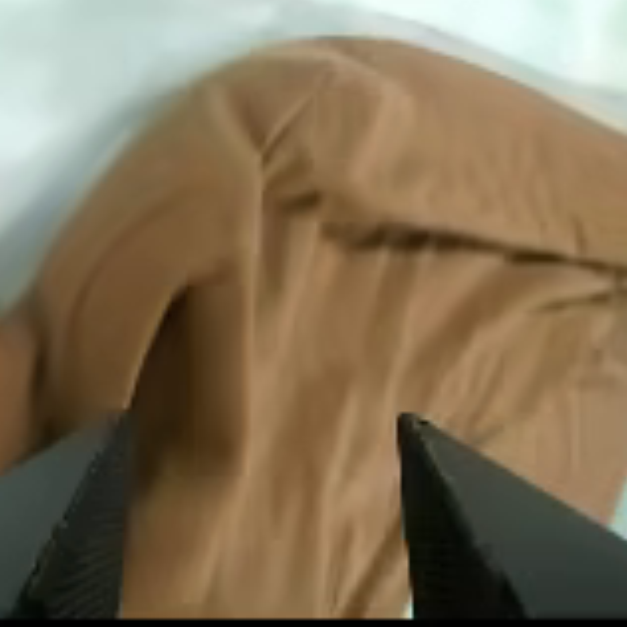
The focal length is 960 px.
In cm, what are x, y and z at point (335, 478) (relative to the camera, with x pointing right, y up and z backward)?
(0.9, -6.7, -38.9)

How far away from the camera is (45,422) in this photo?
28.4 cm

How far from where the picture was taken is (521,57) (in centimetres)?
43.5

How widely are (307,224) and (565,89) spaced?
7.40 inches

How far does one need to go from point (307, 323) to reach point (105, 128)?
0.123 m

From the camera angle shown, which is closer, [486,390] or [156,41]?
[156,41]

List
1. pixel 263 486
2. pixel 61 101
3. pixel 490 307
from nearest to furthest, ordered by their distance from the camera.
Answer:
1. pixel 61 101
2. pixel 263 486
3. pixel 490 307

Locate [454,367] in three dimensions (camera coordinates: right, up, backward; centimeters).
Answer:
(6.5, -2.5, -44.4)

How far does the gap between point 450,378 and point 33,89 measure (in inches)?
9.74

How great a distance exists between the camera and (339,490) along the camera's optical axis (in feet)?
1.302

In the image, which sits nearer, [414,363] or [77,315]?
[77,315]

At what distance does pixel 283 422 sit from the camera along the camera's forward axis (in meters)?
0.369

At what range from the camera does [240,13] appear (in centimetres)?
30.8

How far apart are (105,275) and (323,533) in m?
0.160

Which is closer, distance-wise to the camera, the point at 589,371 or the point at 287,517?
the point at 287,517

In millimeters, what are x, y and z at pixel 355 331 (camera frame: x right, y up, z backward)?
(17, -7, -391)

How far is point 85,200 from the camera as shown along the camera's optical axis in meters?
0.284

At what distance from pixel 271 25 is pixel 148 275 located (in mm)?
99

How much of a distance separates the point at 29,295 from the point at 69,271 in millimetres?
13

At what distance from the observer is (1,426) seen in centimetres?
27.7

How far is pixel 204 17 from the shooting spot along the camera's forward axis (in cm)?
29.8

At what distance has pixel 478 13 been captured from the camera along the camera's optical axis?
40.1 centimetres

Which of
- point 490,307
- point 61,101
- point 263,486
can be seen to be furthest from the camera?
point 490,307
